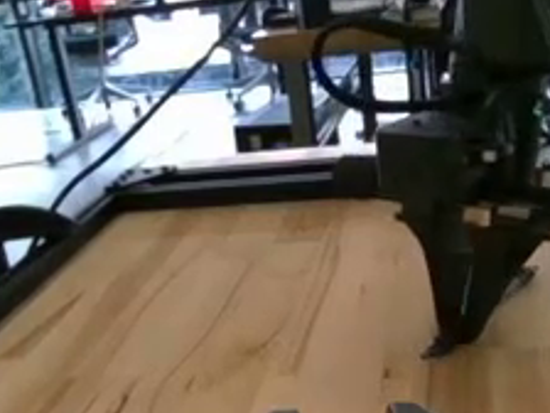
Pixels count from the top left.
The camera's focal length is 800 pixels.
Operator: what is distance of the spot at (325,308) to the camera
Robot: 0.542 metres
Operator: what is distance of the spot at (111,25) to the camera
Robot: 3.910 metres
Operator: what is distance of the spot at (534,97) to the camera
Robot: 0.433 metres
